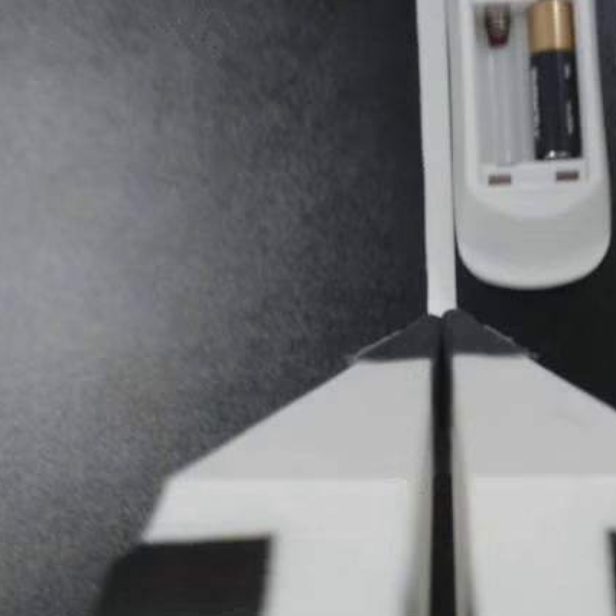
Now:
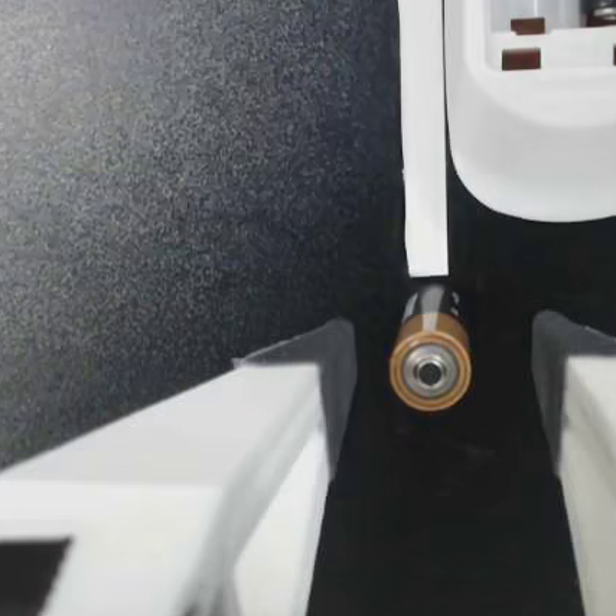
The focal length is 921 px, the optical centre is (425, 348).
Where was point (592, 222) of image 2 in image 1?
[551, 296]
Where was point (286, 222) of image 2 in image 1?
[349, 296]
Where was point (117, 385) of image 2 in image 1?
[226, 409]
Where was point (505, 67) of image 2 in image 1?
[490, 184]
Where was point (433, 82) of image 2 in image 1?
[446, 208]
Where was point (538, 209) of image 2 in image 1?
[515, 277]
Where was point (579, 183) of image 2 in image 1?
[539, 259]
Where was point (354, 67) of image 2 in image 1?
[396, 199]
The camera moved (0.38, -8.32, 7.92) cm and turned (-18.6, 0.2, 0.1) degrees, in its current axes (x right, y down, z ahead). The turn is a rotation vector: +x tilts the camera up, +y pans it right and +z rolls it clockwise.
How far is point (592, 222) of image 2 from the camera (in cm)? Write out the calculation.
Match in image 1: (551, 296)
Lens distortion: small
Corrected for the turn = (551, 296) rotated by (18.6, -0.2, -0.1) degrees = (557, -21)
Disparity in y = -21 - 222 = -243 px
Pixels from centre = -21 - 348 = -369 px
Depth = (focal length × move down - pixels from centre × move ahead) / disparity = (921 × (-8.32) - (-369) × 7.92) / (-243) = (-7662.72 - (-2922.48)) / (-243) = -4740.24 / (-243) = 19.5 cm
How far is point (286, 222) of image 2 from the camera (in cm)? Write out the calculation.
Match in image 1: (349, 296)
Lens distortion: small
Corrected for the turn = (349, 296) rotated by (18.6, -0.2, -0.1) degrees = (339, -21)
Disparity in y = -21 - 222 = -243 px
Pixels from centre = -21 - 348 = -369 px
Depth = (focal length × move down - pixels from centre × move ahead) / disparity = (921 × (-8.32) - (-369) × 7.92) / (-243) = (-7662.72 - (-2922.48)) / (-243) = -4740.24 / (-243) = 19.5 cm
